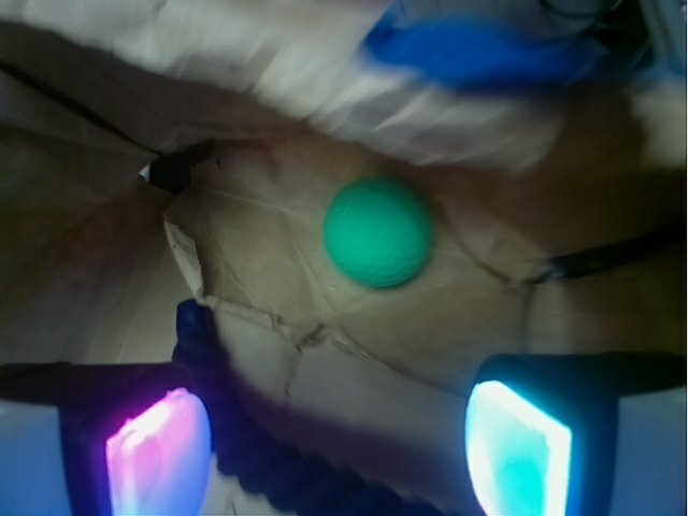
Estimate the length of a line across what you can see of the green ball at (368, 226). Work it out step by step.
True span ≈ 4.0 cm
Endpoints: (329, 207), (429, 257)
Span in pixels = √((429 − 329)² + (257 − 207)²) = 112 px
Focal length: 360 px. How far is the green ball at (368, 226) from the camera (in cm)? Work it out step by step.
Distance = focal length × true span / span in pixels = 360 × 4.0 / 112 = 12.9 cm
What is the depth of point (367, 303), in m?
0.137
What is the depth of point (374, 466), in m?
0.121
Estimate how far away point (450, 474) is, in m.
0.120
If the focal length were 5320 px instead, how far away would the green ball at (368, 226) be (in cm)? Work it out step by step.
Distance = focal length × true span / span in pixels = 5320 × 4.0 / 112 = 190.0 cm
